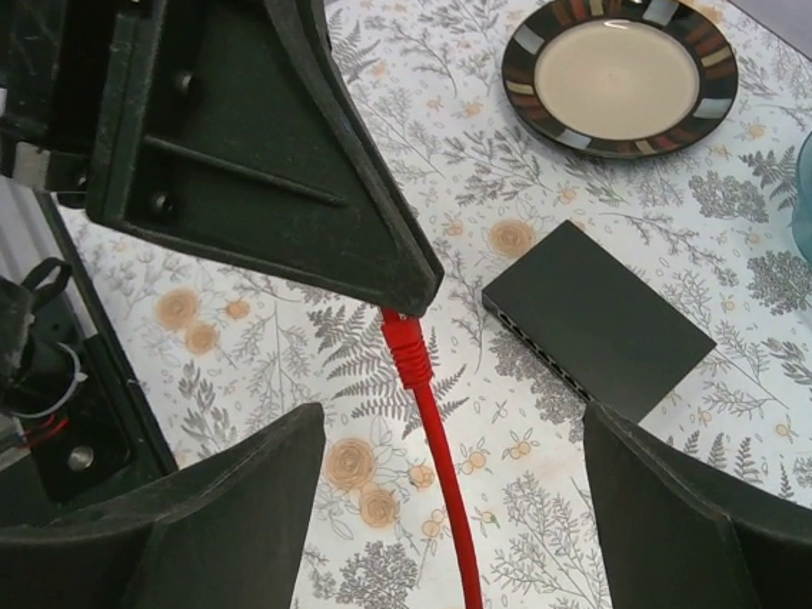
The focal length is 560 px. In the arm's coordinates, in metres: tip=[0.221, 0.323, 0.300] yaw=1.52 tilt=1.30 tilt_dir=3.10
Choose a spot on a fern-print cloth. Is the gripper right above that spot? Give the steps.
Fern-print cloth: pixel (798, 406)
Going straight down, the gripper lands at: (481, 534)
Error right in the image ≈ 0.245 m
Error up in the image ≈ 0.091 m
Image right, in the arm's axes = (cos(yaw), sin(yaw)) = (cos(1.52), sin(1.52)) = (0.051, 0.999)
Image up, in the arm's axes = (-sin(yaw), cos(yaw)) = (-0.999, 0.051)
Move = error right × image right + error up × image up = 0.245 × (0.051, 0.999) + 0.091 × (-0.999, 0.051) = (-0.078, 0.249) m
Goal = tip + move = (0.221, 0.323) + (-0.078, 0.249) = (0.143, 0.572) m
Length of the move = √((-0.078)² + 0.249²) = 0.261 m
Lined up (within 0.02 m)? 0.261 ≥ 0.02, so no
